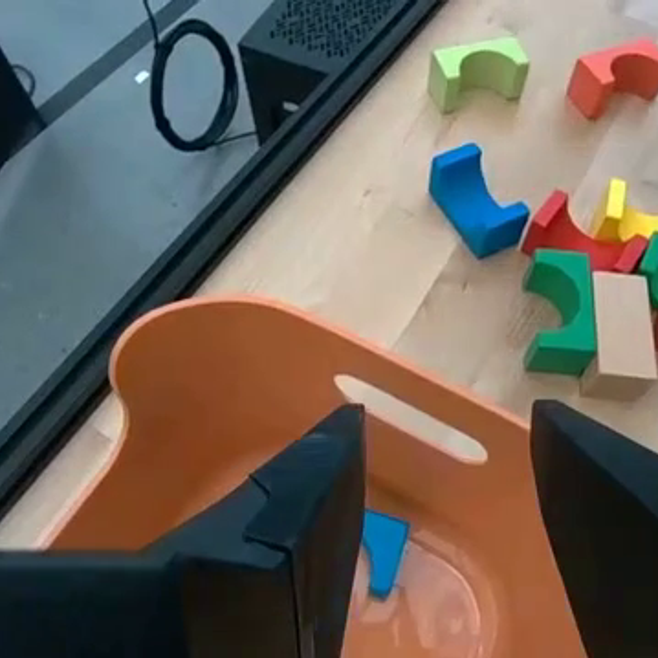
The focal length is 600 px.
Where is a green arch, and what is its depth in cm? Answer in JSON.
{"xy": [475, 70], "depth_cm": 40.8}
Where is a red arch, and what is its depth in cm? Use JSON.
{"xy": [622, 76], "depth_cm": 41.7}
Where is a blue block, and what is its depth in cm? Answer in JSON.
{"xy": [383, 550], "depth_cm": 24.5}
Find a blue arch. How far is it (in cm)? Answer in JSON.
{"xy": [475, 198], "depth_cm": 36.2}
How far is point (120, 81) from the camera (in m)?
1.535
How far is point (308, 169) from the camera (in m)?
0.378
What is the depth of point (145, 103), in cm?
149.7
